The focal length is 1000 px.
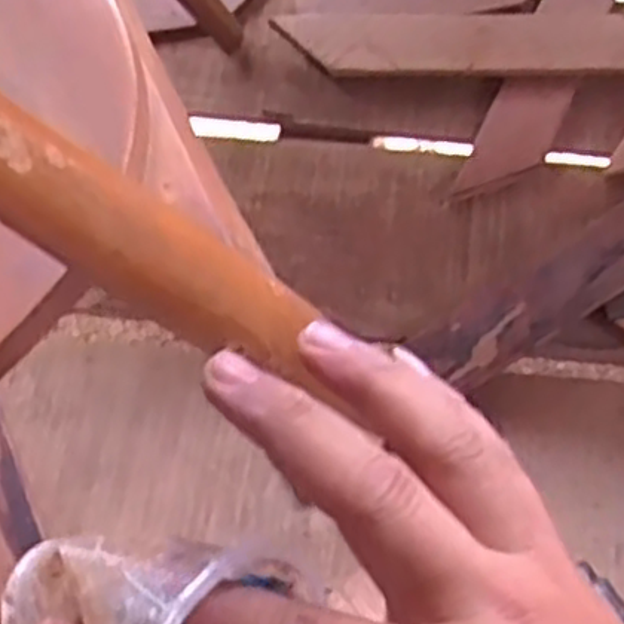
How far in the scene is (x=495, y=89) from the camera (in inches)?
35.48

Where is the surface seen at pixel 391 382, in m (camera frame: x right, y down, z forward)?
(0.021, 0.018, 0.261)

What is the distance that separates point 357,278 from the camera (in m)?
0.86

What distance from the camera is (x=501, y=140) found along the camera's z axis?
88.8 cm

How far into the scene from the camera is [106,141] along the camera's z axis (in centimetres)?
43.3

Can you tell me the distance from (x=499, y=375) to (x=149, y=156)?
0.43 m

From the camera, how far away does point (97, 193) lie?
298mm

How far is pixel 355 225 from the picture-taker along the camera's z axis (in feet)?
2.90

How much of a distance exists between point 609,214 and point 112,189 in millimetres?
631

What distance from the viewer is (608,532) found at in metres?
0.77

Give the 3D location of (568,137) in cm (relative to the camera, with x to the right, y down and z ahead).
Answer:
(23.6, -16.1, 89.5)

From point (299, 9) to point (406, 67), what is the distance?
0.14m

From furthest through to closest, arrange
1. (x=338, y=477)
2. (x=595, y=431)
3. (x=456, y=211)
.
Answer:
(x=456, y=211) > (x=595, y=431) > (x=338, y=477)

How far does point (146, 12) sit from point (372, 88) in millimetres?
226

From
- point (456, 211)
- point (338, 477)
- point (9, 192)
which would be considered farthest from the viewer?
point (456, 211)

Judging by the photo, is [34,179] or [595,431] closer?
[34,179]

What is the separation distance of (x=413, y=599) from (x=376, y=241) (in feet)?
2.12

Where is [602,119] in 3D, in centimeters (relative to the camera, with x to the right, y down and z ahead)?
(26.7, -17.7, 88.9)

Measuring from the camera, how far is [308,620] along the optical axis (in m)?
0.25

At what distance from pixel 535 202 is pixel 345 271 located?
180 mm

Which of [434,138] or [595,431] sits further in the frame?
[434,138]

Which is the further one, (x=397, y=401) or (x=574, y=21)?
(x=574, y=21)

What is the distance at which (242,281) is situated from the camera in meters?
0.39
